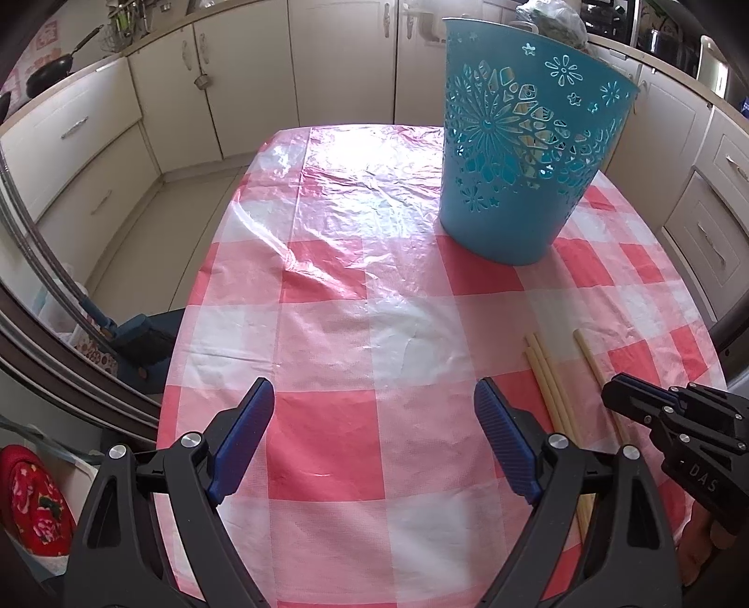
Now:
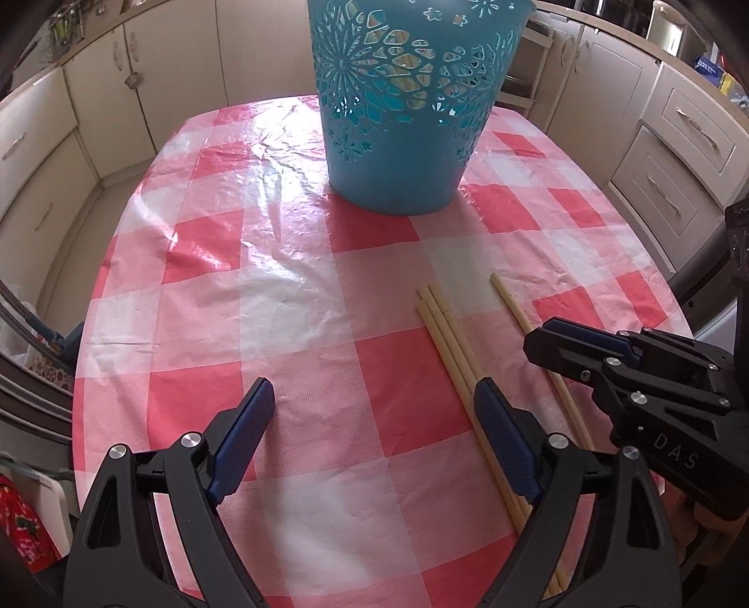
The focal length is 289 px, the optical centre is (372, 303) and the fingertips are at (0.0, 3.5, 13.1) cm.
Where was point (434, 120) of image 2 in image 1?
[555, 189]
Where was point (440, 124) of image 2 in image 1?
[559, 193]
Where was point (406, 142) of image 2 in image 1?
[529, 205]
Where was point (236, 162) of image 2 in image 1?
[343, 187]
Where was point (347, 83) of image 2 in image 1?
[488, 143]
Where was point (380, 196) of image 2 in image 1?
[494, 246]
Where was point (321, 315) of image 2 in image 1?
[448, 353]
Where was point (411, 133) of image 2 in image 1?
[536, 198]
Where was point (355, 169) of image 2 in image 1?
[476, 218]
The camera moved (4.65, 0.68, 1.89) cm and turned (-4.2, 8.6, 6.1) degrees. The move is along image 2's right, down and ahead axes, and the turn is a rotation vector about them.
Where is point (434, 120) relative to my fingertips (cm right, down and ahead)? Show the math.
Same point in image 1: (555, 189)
Lens distortion: too large to triangulate
Estimated depth ≈ 12.4 cm
Right of the camera ≈ 3.2 cm
Down from the camera ≈ -9.4 cm
Offset = (right, down, depth) - fingertips = (3.2, -9.4, 12.4) - (0.0, 3.5, 13.1) = (3.2, -12.9, -0.7) cm
Is that point where the fingertips would close? no
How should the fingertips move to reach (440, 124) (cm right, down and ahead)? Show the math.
Same point in image 1: (559, 193)
Lens distortion: too large to triangulate
Estimated depth ≈ 12.6 cm
Right of the camera ≈ 3.6 cm
Down from the camera ≈ -9.3 cm
Offset = (right, down, depth) - fingertips = (3.6, -9.3, 12.6) - (0.0, 3.5, 13.1) = (3.6, -12.8, -0.5) cm
Is that point where the fingertips would close? no
